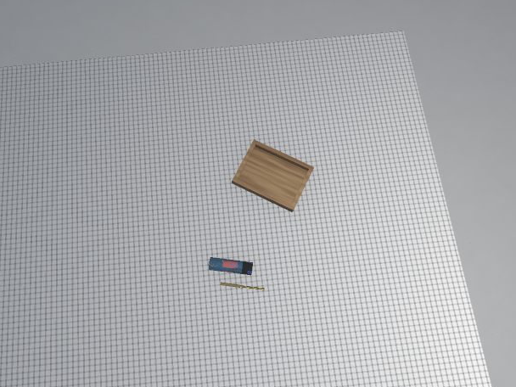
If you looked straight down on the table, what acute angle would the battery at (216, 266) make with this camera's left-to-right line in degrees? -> ~6°
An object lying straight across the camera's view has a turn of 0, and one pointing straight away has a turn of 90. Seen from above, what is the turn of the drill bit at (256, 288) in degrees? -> ~6°
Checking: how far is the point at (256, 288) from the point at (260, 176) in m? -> ~0.19 m
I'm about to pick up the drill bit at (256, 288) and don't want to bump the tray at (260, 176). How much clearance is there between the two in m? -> ~0.14 m
